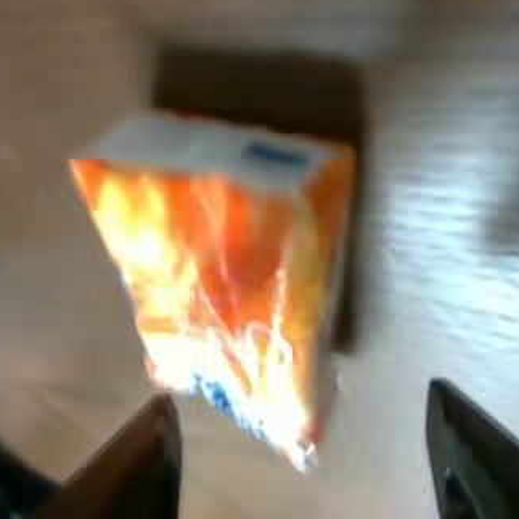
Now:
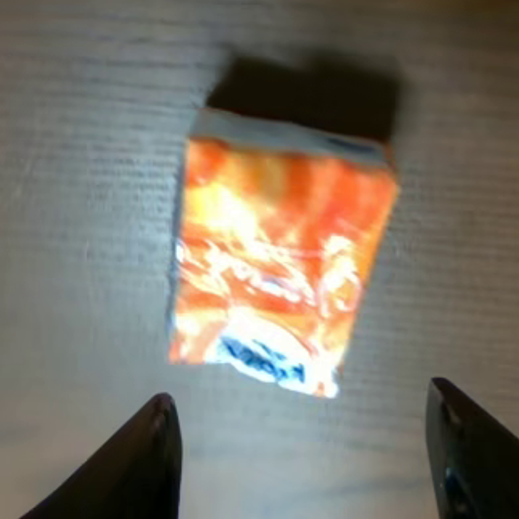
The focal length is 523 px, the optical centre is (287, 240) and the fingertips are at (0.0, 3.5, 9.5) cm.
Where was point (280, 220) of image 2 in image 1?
[174, 257]
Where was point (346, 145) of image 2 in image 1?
[266, 155]
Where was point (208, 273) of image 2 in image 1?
[152, 301]
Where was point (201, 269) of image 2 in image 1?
[146, 295]
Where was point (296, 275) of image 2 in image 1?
[216, 320]
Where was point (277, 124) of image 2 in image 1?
[200, 128]
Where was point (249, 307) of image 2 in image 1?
[193, 345]
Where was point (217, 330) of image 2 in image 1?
[180, 359]
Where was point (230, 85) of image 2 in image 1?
[164, 79]
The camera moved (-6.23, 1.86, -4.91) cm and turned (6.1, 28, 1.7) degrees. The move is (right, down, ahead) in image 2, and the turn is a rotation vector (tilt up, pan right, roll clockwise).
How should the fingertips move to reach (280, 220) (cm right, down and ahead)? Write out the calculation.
Match in image 1: (174, 257)
Lens distortion: small
With the camera's turn undone = (174, 257) rotated by (-6.1, -28, -1.7) degrees = (-157, 336)
Disparity in x = -157 − 280 = -437 px
Pixels from centre = -157 − 287 = -444 px
Depth = (focal length × move right − pixels from centre × move ahead) / disparity = (523 × (-6.23) − (-444) × (-4.91)) / (-437) = (-3258.29 − 2180.04) / (-437) = -5438.33 / (-437) = 12.4 cm
Right of the camera = (x − centre x) × depth / focal length = (280 − 287) × 12.4 / 523 = -0.2 cm
Down from the camera = (y − centre y) × depth / focal length = (220 − 240) × 12.4 / 523 = -0.5 cm
Offset = (right, down, depth) − fingertips = (-0.2, -0.5, 12.4) − (0.0, 3.5, 9.5) = (-0.2, -4.0, 2.9) cm
Between the fingers? no
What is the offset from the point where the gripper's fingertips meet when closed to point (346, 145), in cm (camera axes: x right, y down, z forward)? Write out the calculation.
Match in image 1: (266, 155)
Lens distortion: small
With the camera's turn undone = (266, 155) rotated by (-6.1, -28, -1.7) degrees = (-19, 209)
Disparity in x = -19 − 346 = -365 px
Pixels from centre = -19 − 287 = -306 px
Depth = (focal length × move right − pixels from centre × move ahead) / disparity = (523 × (-6.23) − (-306) × (-4.91)) / (-365) = (-3258.29 − 1502.46) / (-365) = -4760.75 / (-365) = 13.0 cm
Right of the camera = (x − centre x) × depth / focal length = (346 − 287) × 13.0 / 523 = 1.5 cm
Down from the camera = (y − centre y) × depth / focal length = (145 − 240) × 13.0 / 523 = -2.4 cm
Offset = (right, down, depth) − fingertips = (1.5, -2.4, 13.0) − (0.0, 3.5, 9.5) = (1.5, -5.9, 3.5) cm
Between the fingers? no
